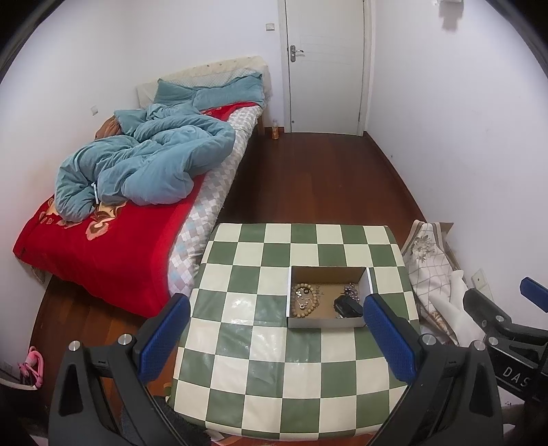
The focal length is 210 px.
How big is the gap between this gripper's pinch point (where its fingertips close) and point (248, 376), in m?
0.360

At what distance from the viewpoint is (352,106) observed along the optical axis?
77.07 inches

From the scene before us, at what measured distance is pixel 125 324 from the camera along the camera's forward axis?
85.4cm

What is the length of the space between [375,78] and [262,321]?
2392 millimetres

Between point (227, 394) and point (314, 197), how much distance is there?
132.6 cm

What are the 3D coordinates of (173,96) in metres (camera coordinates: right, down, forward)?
(-1.144, -1.534, 1.794)

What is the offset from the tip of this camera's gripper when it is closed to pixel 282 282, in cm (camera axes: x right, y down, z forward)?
(1.7, 9.0, 39.0)

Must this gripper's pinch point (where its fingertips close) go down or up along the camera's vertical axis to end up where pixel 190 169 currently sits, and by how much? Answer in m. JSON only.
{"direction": "up", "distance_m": 0.261}

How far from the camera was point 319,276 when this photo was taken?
19.20 inches

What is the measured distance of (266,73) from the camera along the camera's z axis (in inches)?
67.69

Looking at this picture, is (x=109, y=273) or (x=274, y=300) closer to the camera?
(x=274, y=300)

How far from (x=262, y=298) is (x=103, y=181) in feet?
2.744

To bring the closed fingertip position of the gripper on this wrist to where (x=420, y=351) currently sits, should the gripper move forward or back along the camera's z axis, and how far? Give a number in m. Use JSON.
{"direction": "back", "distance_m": 0.071}

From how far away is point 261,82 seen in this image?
67.19 inches

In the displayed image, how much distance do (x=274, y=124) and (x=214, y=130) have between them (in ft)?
5.276

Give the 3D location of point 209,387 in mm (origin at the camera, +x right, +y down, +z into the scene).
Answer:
(-141, 329, 346)

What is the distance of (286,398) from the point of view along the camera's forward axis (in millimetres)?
329

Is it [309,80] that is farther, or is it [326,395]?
[309,80]

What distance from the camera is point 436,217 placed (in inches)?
40.21

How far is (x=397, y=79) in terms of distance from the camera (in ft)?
3.869

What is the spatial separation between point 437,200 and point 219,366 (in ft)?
4.470

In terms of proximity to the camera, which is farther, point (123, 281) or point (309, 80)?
point (309, 80)

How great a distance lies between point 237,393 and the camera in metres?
0.339

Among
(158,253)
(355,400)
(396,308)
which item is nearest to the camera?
(355,400)

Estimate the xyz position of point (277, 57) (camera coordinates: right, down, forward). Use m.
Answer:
(0.024, -1.807, 1.608)

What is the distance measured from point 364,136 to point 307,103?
79.6 centimetres

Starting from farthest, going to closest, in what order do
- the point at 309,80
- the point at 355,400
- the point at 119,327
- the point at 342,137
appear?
1. the point at 342,137
2. the point at 309,80
3. the point at 119,327
4. the point at 355,400
